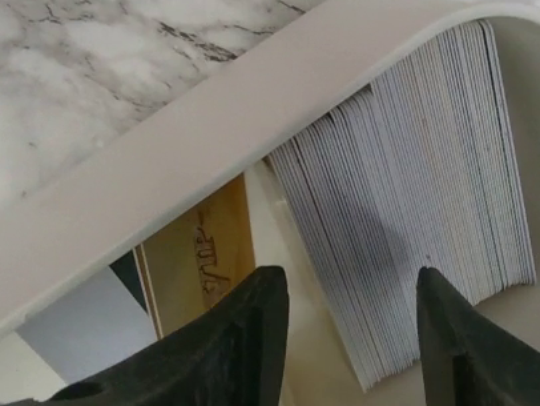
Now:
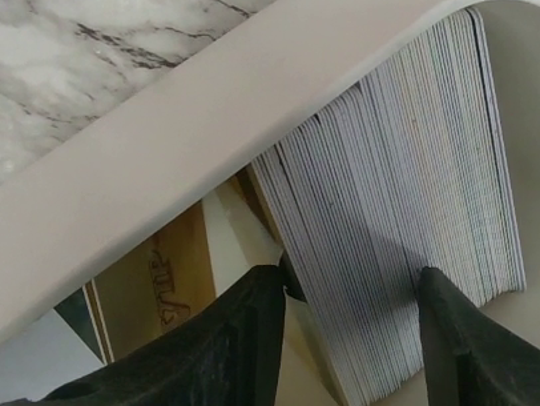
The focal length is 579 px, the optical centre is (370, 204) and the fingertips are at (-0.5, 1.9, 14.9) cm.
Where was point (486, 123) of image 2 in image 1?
[495, 130]
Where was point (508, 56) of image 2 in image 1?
[520, 65]
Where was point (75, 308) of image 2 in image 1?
[129, 272]
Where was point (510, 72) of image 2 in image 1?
[522, 79]
